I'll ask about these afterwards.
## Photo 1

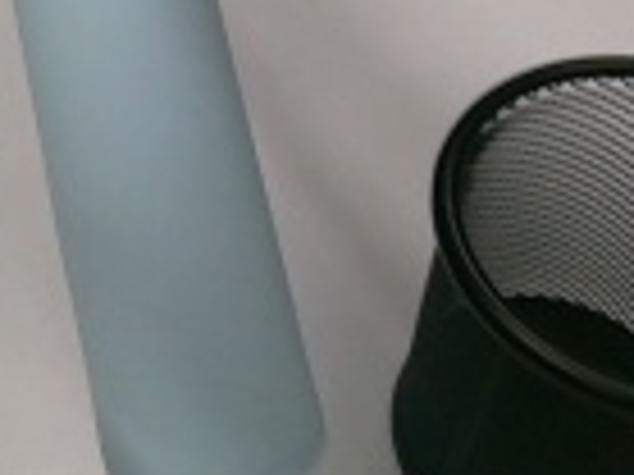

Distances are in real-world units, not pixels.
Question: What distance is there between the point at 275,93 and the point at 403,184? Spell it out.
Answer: six centimetres

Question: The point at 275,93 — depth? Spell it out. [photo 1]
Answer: thirty-five centimetres

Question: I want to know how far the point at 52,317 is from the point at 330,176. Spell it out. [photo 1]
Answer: ten centimetres

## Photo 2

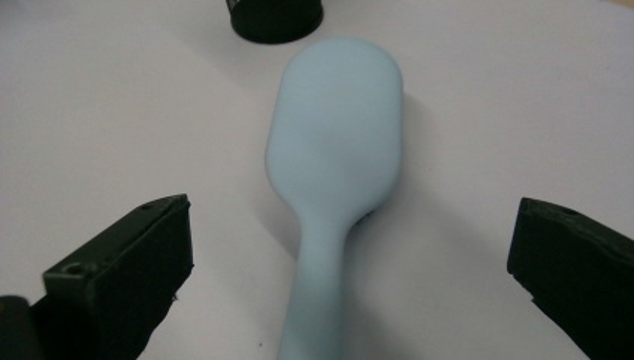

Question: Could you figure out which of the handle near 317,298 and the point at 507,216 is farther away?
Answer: the point at 507,216

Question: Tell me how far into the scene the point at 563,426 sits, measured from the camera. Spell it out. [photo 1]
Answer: nineteen centimetres

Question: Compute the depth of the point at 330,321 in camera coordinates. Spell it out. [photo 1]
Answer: twenty-nine centimetres

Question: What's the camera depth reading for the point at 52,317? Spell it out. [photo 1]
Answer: twenty-nine centimetres

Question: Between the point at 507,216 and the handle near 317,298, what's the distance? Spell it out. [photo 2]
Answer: twelve centimetres

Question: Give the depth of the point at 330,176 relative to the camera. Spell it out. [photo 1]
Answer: thirty-three centimetres

